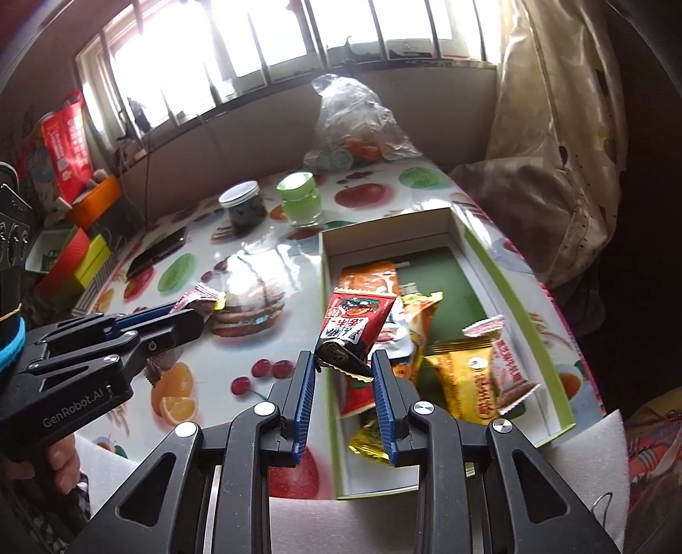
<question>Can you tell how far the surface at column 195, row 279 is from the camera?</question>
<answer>34 centimeters.</answer>
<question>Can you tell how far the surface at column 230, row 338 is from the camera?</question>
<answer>25 centimeters.</answer>
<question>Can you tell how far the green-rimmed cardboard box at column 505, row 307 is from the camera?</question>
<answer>18 centimeters.</answer>
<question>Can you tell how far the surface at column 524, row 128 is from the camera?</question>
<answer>43 centimeters.</answer>
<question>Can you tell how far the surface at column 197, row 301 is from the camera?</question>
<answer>14 centimeters.</answer>
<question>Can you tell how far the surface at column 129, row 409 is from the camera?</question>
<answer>21 centimeters.</answer>
